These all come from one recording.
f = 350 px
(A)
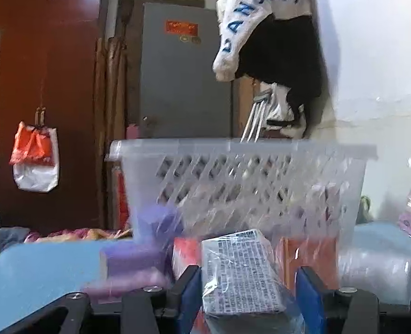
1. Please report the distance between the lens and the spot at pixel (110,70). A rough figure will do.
2.6 m
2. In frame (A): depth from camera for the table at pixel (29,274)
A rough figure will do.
0.3 m
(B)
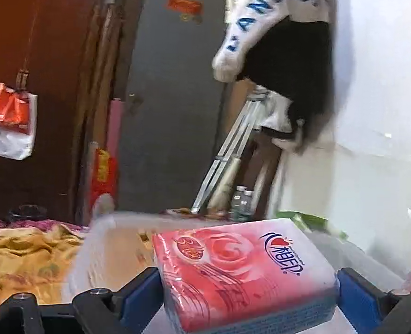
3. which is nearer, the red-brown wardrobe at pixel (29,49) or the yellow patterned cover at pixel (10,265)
the yellow patterned cover
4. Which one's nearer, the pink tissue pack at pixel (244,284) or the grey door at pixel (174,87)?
the pink tissue pack
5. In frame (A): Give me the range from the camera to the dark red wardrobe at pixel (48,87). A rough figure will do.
2.2 m
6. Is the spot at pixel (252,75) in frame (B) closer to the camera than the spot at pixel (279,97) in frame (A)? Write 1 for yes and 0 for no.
1
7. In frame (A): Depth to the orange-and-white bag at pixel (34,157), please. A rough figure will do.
2.2 m
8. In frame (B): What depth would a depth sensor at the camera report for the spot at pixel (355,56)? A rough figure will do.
1.2 m
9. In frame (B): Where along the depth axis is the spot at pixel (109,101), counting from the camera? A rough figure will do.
2.5 m
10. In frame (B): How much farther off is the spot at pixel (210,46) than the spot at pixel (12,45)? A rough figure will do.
0.7 m
